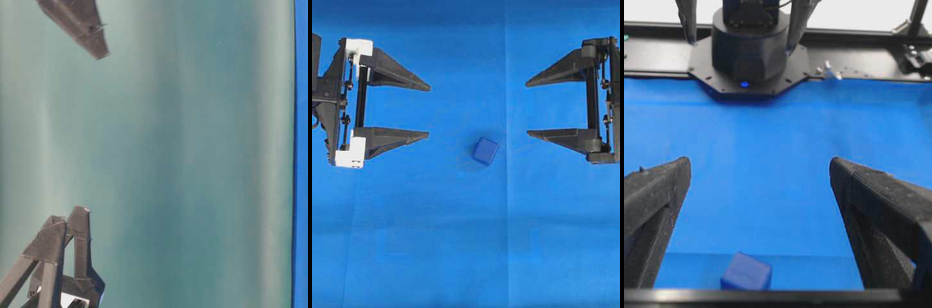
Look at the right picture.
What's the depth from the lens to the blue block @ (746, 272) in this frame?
Looks like 378 millimetres.

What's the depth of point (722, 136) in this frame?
Looks like 592 millimetres.

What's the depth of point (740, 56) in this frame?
Looks like 622 millimetres.

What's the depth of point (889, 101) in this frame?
Looks like 673 millimetres.

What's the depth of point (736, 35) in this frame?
Looks like 603 millimetres.

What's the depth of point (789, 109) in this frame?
Looks like 644 millimetres.

